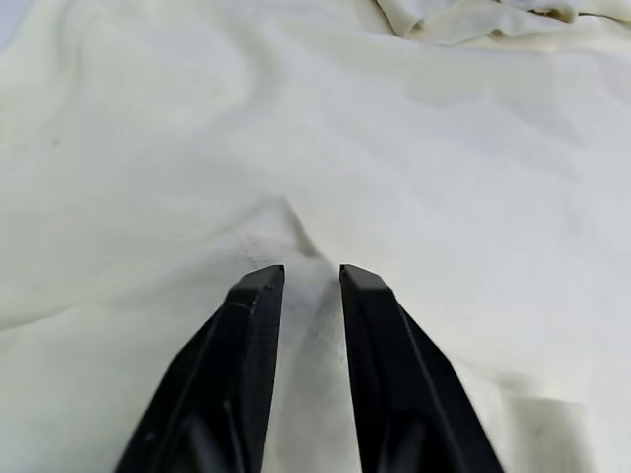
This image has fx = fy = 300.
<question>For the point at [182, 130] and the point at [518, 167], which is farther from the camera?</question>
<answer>Of the point at [182, 130] and the point at [518, 167], the one with the larger depth is the point at [518, 167].</answer>
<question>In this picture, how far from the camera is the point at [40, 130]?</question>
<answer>Relative to the camera, the point at [40, 130] sits at a depth of 115 mm.</answer>
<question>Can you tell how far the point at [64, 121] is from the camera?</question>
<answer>Measured from the camera, the point at [64, 121] is 117 mm away.</answer>
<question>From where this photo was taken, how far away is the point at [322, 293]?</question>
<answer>The estimated depth of the point at [322, 293] from the camera is 105 mm.</answer>
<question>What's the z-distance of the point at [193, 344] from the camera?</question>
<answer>In camera coordinates, the point at [193, 344] has a depth of 63 mm.</answer>
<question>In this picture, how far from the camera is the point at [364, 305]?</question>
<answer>Seen from the camera, the point at [364, 305] lies at a depth of 69 mm.</answer>
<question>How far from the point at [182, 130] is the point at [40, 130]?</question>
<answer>A straight line from the point at [40, 130] to the point at [182, 130] would be 54 mm long.</answer>
